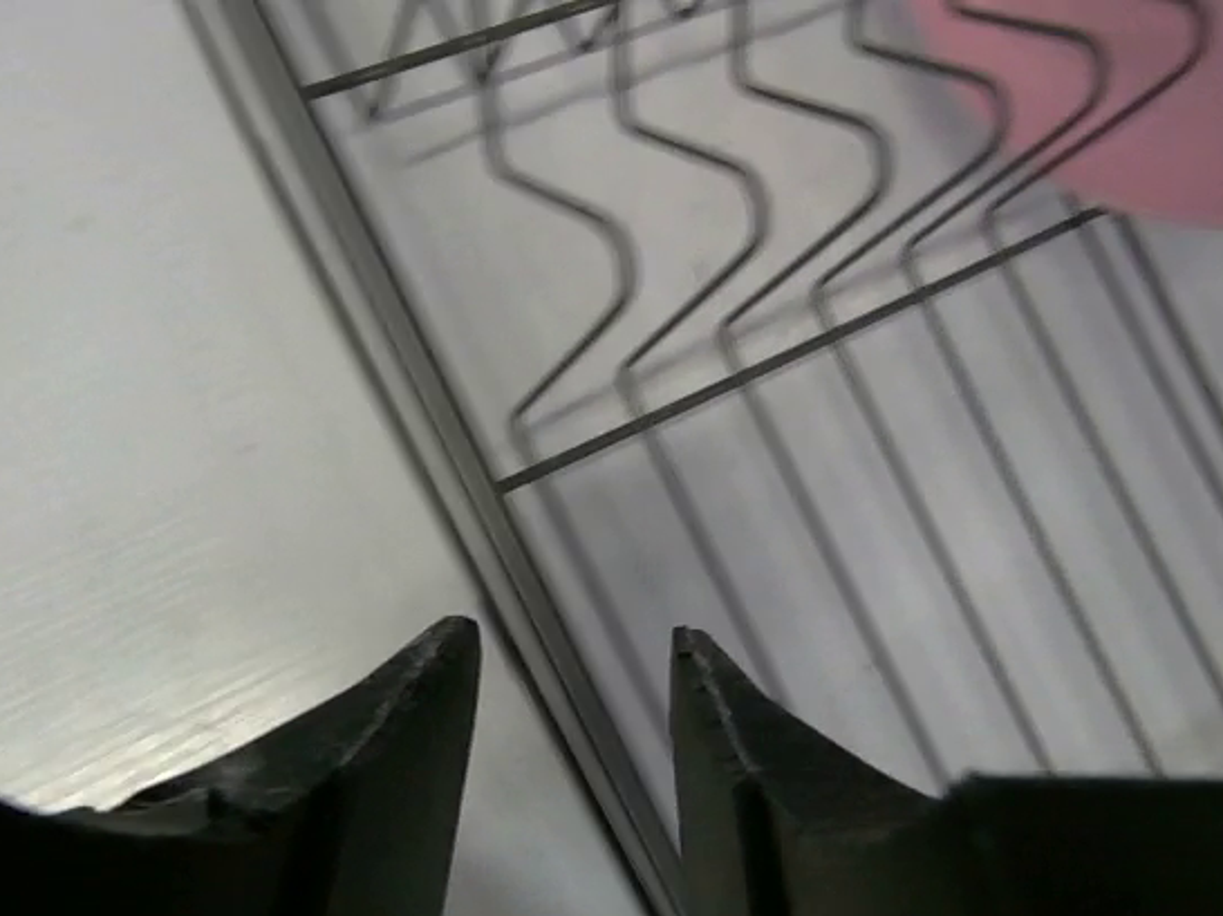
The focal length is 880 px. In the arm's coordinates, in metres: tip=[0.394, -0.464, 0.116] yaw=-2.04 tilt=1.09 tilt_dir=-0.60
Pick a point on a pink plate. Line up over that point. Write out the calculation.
Pink plate: at (1221, 151)
Going straight down, the gripper lands at: (507, 668)
Offset right in the image: about 0.163 m
Offset up in the image: about 0.125 m
Image right, in the arm's axes = (cos(yaw), sin(yaw)) = (cos(-2.04), sin(-2.04)) = (-0.452, -0.892)
Image up, in the arm's axes = (-sin(yaw), cos(yaw)) = (0.892, -0.452)
Move = offset right * image right + offset up * image up = 0.163 * (-0.452, -0.892) + 0.125 * (0.892, -0.452) = (0.038, -0.202) m
Target = tip + move = (0.394, -0.464) + (0.038, -0.202) = (0.432, -0.666) m
Distance to move = sqrt(0.038^2 + (-0.202)^2) = 0.206 m
Lined up before moving (within 0.02 m)? 0.206 >= 0.02, so no
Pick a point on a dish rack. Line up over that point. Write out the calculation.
Dish rack: at (760, 359)
Going straight down, the gripper lands at: (507, 668)
Offset right in the image: about 0.070 m
Offset up in the image: about 0.089 m
Image right, in the arm's axes = (cos(yaw), sin(yaw)) = (cos(-2.04), sin(-2.04)) = (-0.452, -0.892)
Image up, in the arm's axes = (-sin(yaw), cos(yaw)) = (0.892, -0.452)
Move = offset right * image right + offset up * image up = 0.070 * (-0.452, -0.892) + 0.089 * (0.892, -0.452) = (0.048, -0.103) m
Target = tip + move = (0.394, -0.464) + (0.048, -0.103) = (0.442, -0.567) m
Distance to move = sqrt(0.048^2 + (-0.103)^2) = 0.114 m
Lined up before moving (within 0.02 m)? 0.114 >= 0.02, so no
